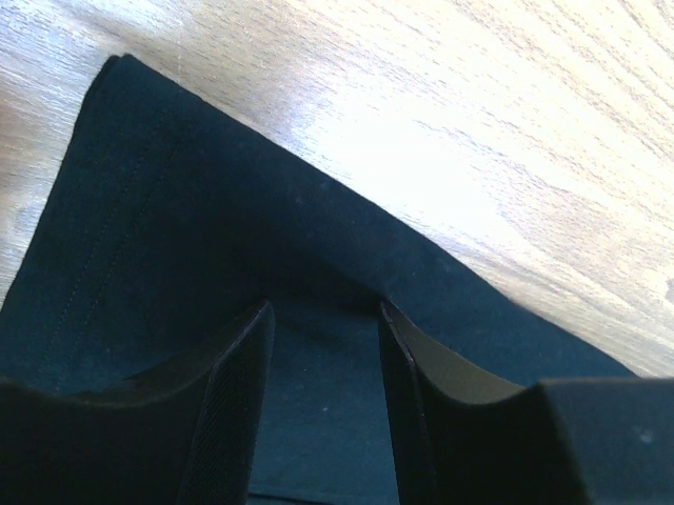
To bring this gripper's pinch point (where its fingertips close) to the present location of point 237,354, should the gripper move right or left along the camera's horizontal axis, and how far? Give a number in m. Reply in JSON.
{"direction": "left", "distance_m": 0.019}

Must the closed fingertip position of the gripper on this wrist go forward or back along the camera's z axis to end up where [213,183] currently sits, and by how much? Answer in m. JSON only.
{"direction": "back", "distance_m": 0.022}

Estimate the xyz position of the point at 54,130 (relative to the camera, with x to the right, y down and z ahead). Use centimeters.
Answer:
(-7.8, -3.5, 11.1)

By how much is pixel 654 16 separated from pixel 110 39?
19.4 cm

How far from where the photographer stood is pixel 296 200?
0.138 metres

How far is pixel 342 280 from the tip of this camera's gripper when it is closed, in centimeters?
1.4

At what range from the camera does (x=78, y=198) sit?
118 mm

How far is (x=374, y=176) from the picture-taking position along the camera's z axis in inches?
5.79

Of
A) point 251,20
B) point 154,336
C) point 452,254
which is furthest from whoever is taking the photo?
point 452,254

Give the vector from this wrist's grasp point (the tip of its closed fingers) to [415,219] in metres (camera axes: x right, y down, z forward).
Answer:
(0.036, -0.034, 0.010)

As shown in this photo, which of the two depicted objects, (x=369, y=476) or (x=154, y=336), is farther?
(x=369, y=476)

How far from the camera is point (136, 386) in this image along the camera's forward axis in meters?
0.073

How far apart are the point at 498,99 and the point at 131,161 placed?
127 mm

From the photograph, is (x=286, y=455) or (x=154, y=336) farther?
(x=286, y=455)

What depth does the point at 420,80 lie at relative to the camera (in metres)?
0.139

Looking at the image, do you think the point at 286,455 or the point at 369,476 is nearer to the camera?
the point at 286,455

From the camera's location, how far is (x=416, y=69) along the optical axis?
0.450 ft

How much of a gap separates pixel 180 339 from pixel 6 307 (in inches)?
2.03

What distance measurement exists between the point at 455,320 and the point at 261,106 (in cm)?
12.1

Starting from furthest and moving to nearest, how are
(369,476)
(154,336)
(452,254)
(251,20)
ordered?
(369,476) > (452,254) > (154,336) > (251,20)

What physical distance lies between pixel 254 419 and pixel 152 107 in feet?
0.311

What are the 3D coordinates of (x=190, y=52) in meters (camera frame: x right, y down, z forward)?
(-0.042, -0.058, 0.114)

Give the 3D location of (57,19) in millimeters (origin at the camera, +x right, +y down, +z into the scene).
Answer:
(-71, -60, 103)

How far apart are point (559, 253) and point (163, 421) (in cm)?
18.6

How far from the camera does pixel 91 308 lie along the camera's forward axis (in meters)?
0.131

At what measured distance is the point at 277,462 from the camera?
7.21 inches

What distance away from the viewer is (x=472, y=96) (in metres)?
0.147
